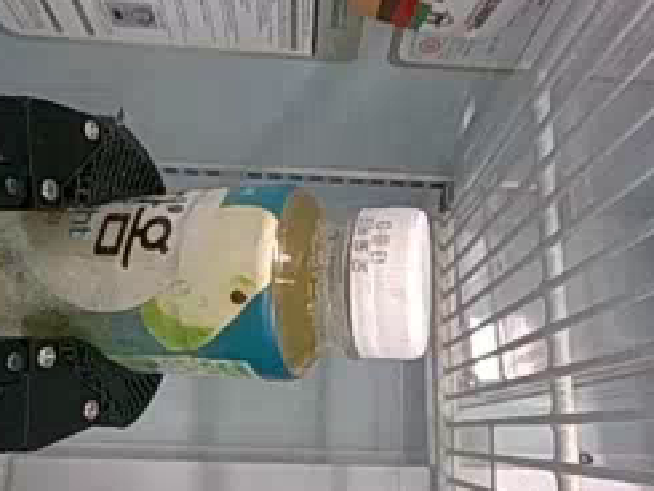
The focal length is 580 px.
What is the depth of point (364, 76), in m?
0.29
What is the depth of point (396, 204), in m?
0.42
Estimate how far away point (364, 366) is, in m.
0.41
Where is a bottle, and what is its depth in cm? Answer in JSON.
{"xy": [209, 281], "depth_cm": 13.4}
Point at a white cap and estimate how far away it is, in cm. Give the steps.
Location: (388, 249)
Edges: (391, 209), (391, 356)
Apparent size = 356 - 209 = 147 px
True size ≈ 3.6 cm
Depth = focal length · true size / apparent size = 580 · 3.6 / 147 = 14.2 cm
